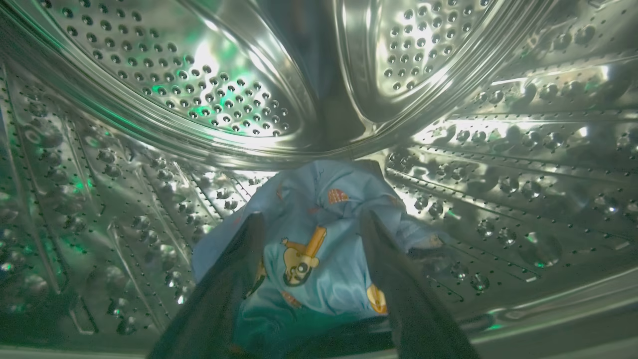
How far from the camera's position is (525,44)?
213mm

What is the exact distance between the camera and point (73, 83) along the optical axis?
21.8 centimetres

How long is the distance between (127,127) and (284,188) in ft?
0.59

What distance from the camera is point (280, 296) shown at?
184 mm

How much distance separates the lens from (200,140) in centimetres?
29.1

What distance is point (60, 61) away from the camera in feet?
0.68

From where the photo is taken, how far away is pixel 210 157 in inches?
11.59

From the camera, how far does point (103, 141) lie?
23.0cm

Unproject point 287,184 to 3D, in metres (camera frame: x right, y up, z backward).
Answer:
(-0.030, -0.012, -0.247)

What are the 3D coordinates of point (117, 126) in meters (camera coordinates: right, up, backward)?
(-0.207, 0.047, -0.246)

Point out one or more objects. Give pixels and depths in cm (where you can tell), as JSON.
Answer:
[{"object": "light blue bear-print cloth", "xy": [319, 240], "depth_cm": 19.8}, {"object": "steel drum", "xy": [498, 149]}]

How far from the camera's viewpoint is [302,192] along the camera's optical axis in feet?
0.79
